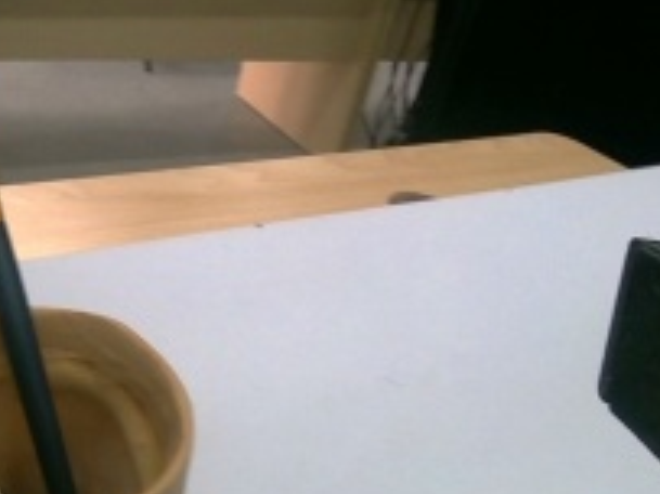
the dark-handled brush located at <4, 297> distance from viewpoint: 0.15 metres
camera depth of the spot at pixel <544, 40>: 1.41 metres
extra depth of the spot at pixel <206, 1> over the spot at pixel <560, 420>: 1.28 metres
